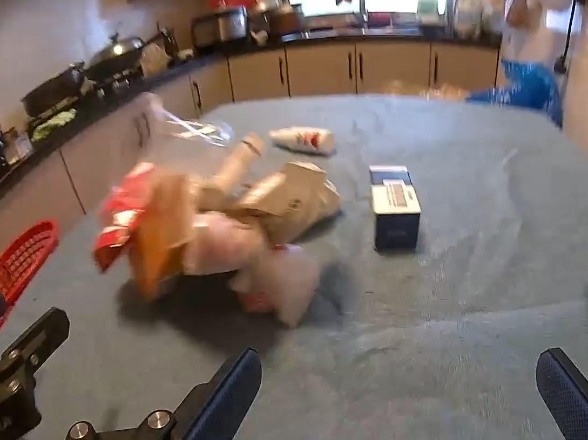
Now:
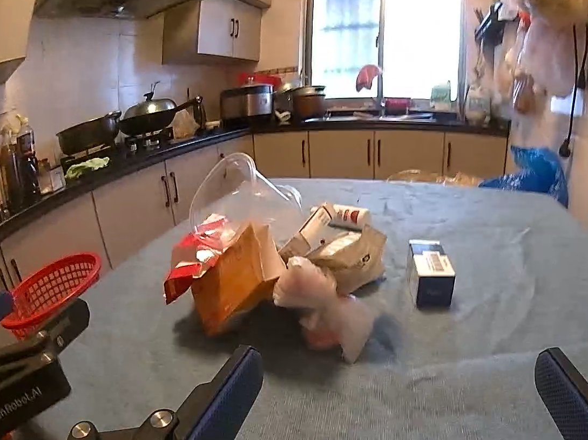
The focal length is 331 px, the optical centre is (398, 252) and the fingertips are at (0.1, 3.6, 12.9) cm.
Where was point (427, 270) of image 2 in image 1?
[386, 207]
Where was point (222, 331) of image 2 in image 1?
[155, 299]
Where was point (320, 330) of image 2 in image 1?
[254, 292]
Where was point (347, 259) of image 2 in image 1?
[271, 208]
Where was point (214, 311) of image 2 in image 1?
[144, 279]
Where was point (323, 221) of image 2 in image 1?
[247, 163]
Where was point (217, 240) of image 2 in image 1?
[140, 198]
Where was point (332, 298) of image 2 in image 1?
[261, 254]
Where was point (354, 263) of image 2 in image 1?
[282, 211]
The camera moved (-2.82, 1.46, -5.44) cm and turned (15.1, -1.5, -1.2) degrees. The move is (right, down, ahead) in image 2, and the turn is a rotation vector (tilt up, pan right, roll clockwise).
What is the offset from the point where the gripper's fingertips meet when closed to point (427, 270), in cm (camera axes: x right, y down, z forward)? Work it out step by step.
In image 1: (386, 207)
Lens distortion: small
Corrected for the turn = (386, 207) rotated by (-15.1, 1.5, 1.2) degrees = (395, 295)
Disparity in x = 395 − 427 = -32 px
Pixels from centre = 395 − 398 = -3 px
Depth = (focal length × move right − pixels from centre × move ahead) ÷ disparity = (331 × (-2.82) − (-3) × (-5.44)) ÷ (-32) = (-933.42 − 16.32) ÷ (-32) = -949.74 ÷ (-32) = 29.7 cm
Right of the camera = (x − centre x) × depth ÷ focal length = (427 − 398) × 29.7 ÷ 331 = 2.6 cm
Down from the camera = (y − centre y) × depth ÷ focal length = (270 − 252) × 29.7 ÷ 331 = 1.6 cm
Offset = (right, down, depth) − fingertips = (2.6, 1.6, 29.7) − (0.1, 3.6, 12.9) = (2.5, -2.0, 16.8) cm
Between the fingers? no
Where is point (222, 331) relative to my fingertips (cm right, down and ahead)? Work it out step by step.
In image 1: (155, 299)
Lens distortion: too large to triangulate
Depth ≈ 24.2 cm
Right of the camera ≈ -14.7 cm
Down from the camera ≈ 6.6 cm
Offset = (right, down, depth) − fingertips = (-14.7, 6.6, 24.2) − (0.1, 3.6, 12.9) = (-14.8, 3.0, 11.3) cm
Between the fingers? no
